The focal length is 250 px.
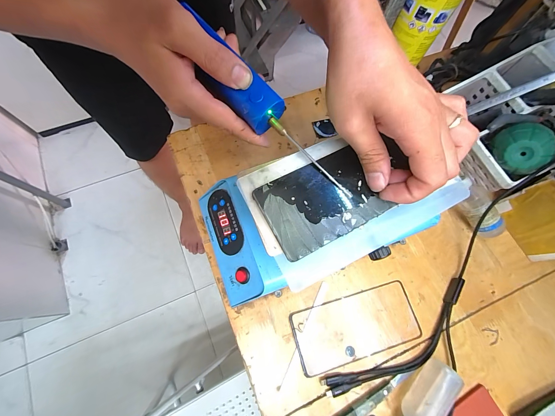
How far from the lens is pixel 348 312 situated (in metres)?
0.315

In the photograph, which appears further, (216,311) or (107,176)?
(107,176)

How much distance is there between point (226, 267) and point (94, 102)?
536mm

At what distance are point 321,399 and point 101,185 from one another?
3.850 feet

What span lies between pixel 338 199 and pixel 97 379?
3.374 ft

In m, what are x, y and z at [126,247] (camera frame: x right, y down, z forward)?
(-0.594, 0.158, 0.994)

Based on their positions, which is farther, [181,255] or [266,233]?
[181,255]

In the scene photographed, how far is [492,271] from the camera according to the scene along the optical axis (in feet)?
1.122

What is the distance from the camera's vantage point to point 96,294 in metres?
0.925

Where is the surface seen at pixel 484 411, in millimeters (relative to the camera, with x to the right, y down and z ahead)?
(232, 227, 281)

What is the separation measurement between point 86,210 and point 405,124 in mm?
1231

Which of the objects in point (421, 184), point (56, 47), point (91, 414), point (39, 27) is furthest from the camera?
point (91, 414)

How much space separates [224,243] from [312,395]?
0.197 meters

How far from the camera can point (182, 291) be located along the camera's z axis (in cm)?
94.0

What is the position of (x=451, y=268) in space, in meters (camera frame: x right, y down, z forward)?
(0.237, 0.082, 0.343)

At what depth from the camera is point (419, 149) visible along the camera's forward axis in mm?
178

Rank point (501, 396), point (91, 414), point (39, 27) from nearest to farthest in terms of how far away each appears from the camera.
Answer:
point (39, 27) < point (501, 396) < point (91, 414)

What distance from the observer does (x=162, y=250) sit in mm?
999

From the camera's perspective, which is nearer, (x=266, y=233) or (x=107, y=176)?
(x=266, y=233)

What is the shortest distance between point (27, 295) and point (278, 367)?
935mm

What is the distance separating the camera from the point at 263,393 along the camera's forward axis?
0.922 feet

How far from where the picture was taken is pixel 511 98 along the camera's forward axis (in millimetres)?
328

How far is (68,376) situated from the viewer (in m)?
0.806
